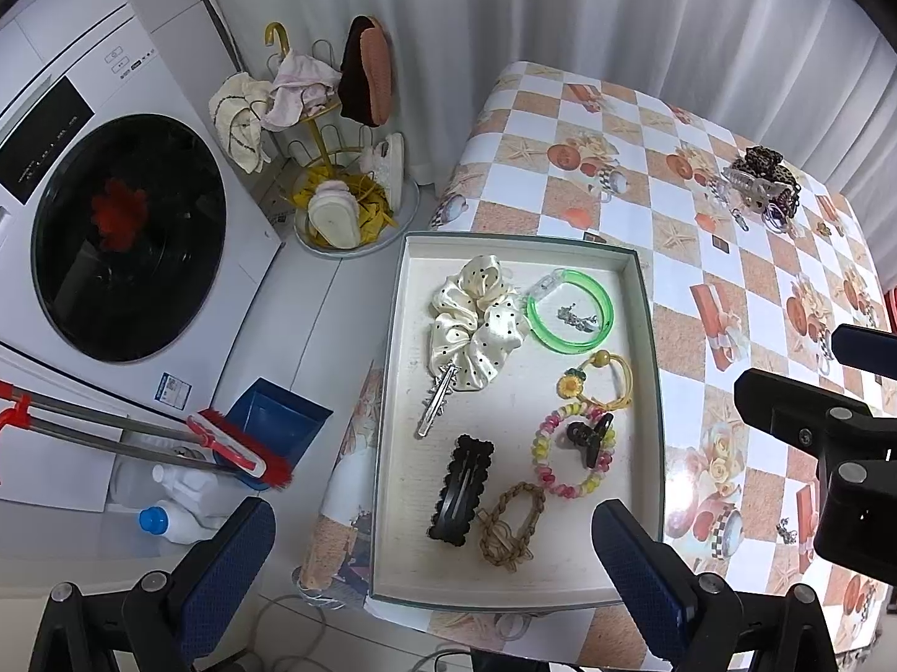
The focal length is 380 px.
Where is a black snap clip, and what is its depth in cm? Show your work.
Position in the image: (463, 489)
Opposite edges: (445, 542), (478, 439)
Span in pixels = sqrt((478 - 445)^2 + (542 - 439)^2) = 108 px
Physical span ≈ 7.9 cm
Depth = focal length * physical span / span in pixels = 380 * 7.9 / 108 = 27.8 cm
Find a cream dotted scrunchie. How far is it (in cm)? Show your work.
Position in the image: (478, 322)
Opposite edges: (430, 374), (510, 285)
Span in pixels = sqrt((510 - 430)^2 + (374 - 285)^2) = 120 px
Physical span ≈ 9.4 cm
Depth = focal length * physical span / span in pixels = 380 * 9.4 / 120 = 29.8 cm
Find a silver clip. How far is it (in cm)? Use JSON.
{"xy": [438, 399], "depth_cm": 28.9}
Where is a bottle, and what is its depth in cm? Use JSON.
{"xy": [181, 520], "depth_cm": 65.2}
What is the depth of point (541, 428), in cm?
28.4
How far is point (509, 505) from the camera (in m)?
0.271
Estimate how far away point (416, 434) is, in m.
0.292
